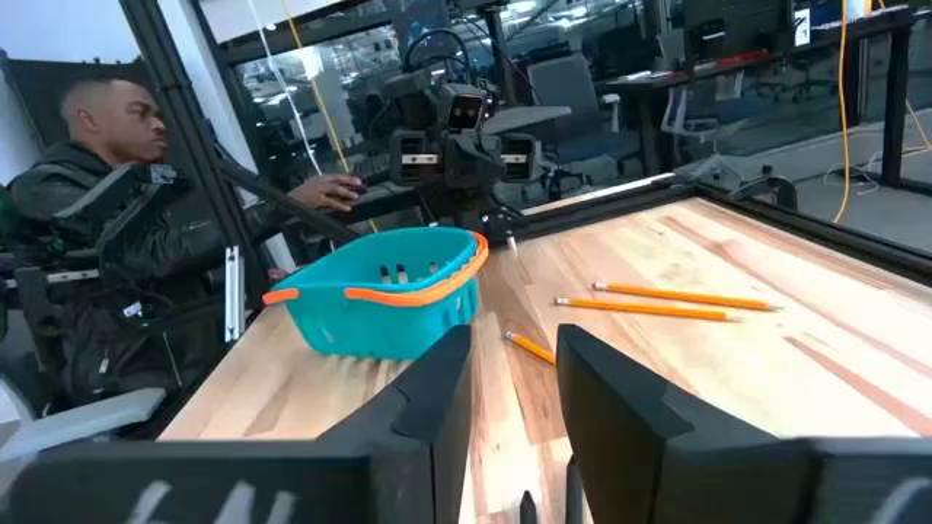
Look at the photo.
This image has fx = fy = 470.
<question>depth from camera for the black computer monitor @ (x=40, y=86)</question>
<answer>187.6 centimetres.</answer>
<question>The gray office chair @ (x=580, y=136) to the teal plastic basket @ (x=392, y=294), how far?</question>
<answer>309.8 centimetres.</answer>
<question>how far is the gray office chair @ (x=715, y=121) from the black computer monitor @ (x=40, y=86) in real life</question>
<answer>382.3 centimetres.</answer>
